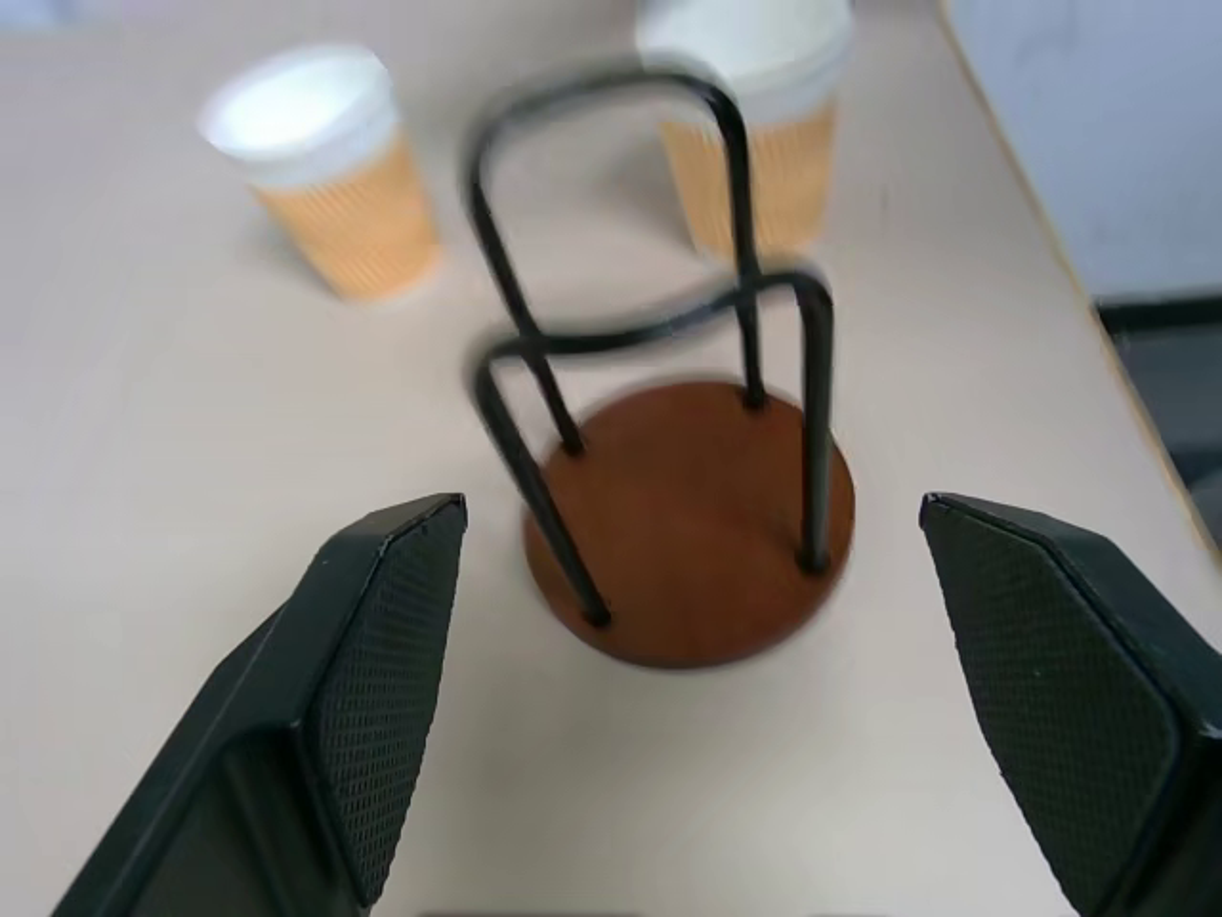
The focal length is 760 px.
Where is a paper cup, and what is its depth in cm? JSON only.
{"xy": [333, 190], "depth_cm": 29.3}
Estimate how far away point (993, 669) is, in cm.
8.6
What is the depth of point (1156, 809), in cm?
6.1
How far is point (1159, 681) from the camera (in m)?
0.06
